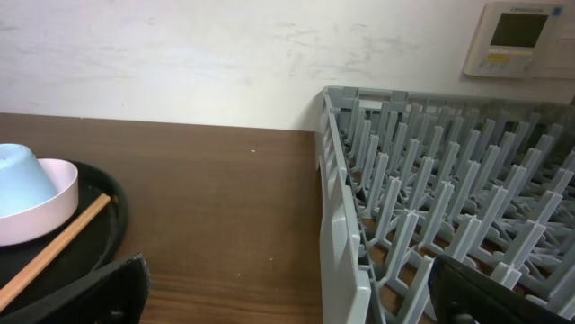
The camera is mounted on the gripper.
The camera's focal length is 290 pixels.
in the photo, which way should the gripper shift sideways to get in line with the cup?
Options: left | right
left
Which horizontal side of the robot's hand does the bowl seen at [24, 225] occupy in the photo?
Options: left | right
left
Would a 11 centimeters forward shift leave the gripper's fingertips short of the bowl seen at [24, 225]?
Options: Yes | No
Yes
